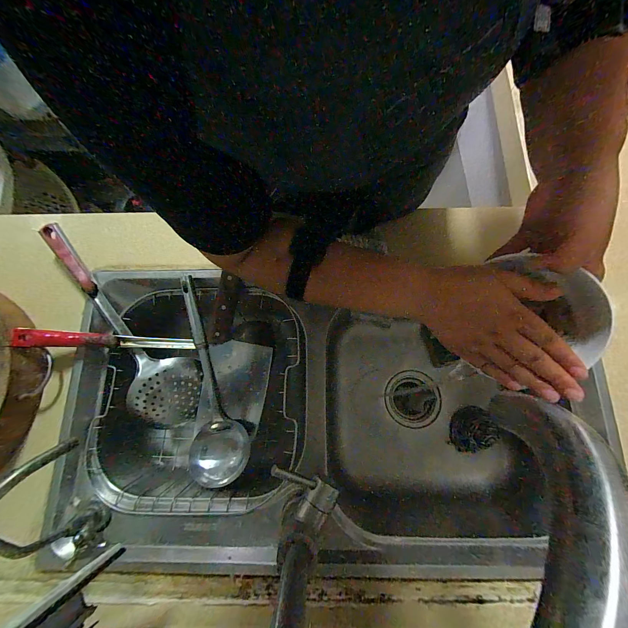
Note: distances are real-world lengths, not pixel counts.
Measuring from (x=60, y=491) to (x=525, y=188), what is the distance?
2.746 ft

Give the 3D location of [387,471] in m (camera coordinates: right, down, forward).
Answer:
(0.135, 0.287, 0.526)

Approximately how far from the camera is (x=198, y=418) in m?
0.469

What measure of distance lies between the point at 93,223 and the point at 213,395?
328 mm

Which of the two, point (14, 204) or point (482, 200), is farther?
point (14, 204)

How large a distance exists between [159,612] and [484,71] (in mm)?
704

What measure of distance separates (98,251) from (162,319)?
5.69 inches

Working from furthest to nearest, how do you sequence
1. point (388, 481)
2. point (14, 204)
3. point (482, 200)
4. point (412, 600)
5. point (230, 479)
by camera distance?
point (14, 204) → point (482, 200) → point (388, 481) → point (230, 479) → point (412, 600)

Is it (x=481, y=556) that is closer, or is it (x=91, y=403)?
(x=481, y=556)

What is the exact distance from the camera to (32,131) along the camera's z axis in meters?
0.676

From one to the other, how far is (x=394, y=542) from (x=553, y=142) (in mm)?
500

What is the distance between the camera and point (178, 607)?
1.109 feet

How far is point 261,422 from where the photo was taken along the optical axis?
0.464 m

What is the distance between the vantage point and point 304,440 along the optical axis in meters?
0.413

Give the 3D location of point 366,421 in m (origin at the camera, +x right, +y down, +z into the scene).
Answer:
(0.102, 0.209, 0.560)

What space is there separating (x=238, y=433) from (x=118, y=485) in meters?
0.173

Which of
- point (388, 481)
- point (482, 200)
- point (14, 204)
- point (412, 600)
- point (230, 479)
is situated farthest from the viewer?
point (14, 204)

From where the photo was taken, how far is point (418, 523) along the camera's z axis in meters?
0.482

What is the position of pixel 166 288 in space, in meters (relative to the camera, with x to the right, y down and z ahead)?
(-0.239, -0.042, 0.467)

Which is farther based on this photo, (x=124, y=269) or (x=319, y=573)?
(x=124, y=269)

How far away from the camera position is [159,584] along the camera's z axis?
0.356 meters

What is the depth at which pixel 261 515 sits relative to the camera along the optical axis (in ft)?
1.269

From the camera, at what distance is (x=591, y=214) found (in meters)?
0.265
